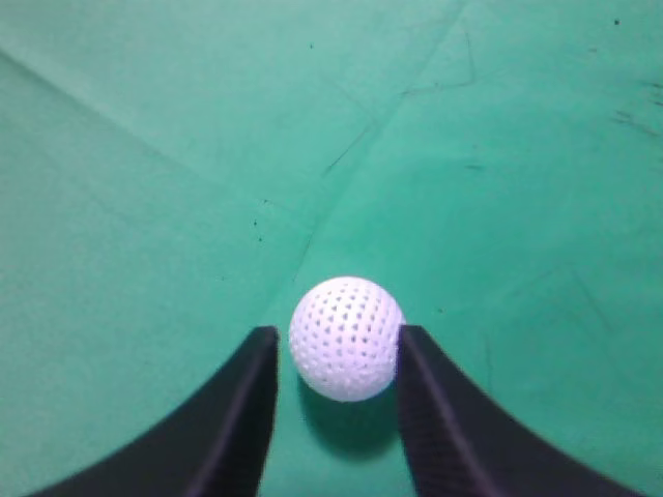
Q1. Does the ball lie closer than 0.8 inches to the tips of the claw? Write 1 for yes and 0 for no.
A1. 0

